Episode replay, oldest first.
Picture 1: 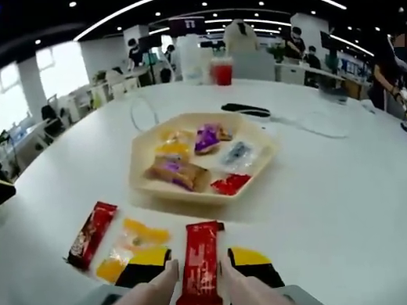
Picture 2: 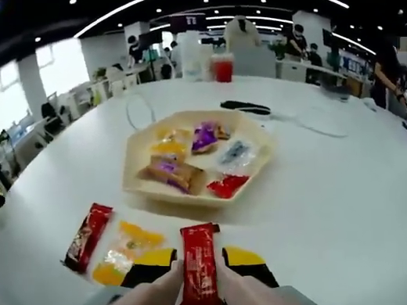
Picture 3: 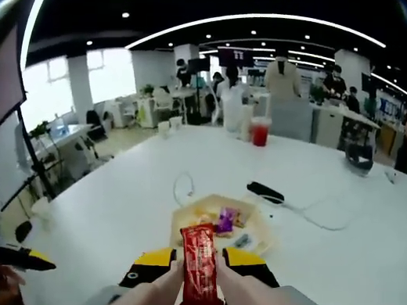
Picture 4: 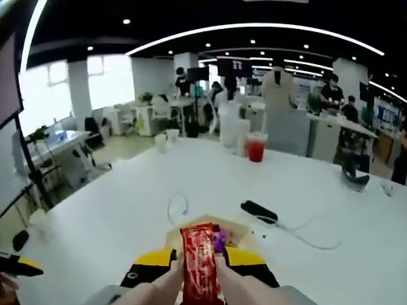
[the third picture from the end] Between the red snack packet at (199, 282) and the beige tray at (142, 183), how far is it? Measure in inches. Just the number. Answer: 5.4
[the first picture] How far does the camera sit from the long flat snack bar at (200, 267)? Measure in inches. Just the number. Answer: 4.2
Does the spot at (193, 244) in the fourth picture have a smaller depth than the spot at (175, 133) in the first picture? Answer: Yes.
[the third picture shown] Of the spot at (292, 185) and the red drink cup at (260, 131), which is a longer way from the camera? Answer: red drink cup at (260, 131)
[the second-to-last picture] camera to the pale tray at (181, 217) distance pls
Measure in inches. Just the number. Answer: 14.1
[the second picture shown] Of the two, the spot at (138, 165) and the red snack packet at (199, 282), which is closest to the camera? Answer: red snack packet at (199, 282)
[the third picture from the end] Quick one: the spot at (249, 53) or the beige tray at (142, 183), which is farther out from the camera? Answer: spot at (249, 53)
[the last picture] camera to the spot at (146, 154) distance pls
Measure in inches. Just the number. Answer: 34.9
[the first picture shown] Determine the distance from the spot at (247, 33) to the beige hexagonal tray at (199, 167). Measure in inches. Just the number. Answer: 88.3
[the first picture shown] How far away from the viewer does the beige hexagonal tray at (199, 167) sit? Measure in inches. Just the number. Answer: 7.9
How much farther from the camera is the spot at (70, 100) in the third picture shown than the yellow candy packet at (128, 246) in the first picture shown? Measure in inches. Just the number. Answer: 125.4
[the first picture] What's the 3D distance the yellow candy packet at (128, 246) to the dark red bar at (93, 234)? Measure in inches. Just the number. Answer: 2.2
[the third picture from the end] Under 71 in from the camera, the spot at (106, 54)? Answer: No.
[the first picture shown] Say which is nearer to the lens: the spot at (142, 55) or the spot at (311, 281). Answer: spot at (311, 281)
